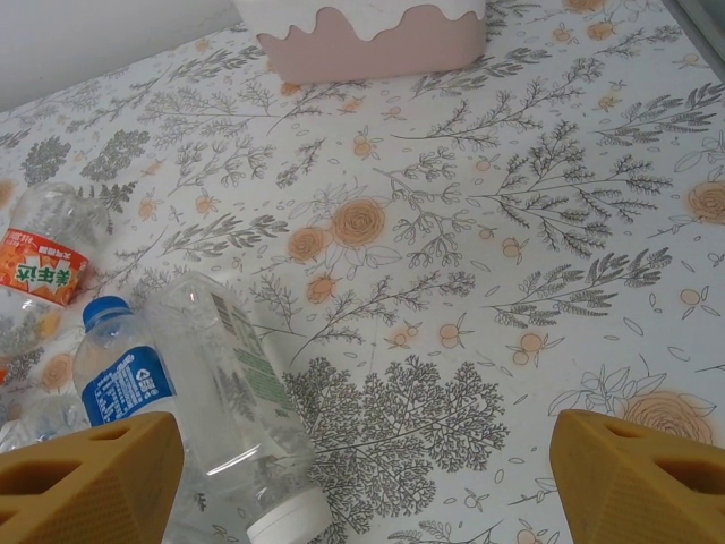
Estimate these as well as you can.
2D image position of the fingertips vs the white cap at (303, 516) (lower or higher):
higher
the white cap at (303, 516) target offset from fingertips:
2.9 centimeters to the left; 12.5 centimeters down; 6.8 centimeters forward
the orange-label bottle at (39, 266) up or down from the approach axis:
down
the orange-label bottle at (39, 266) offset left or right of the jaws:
23.6 centimeters to the left
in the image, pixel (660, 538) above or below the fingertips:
below
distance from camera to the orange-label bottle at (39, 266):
32.1 centimeters
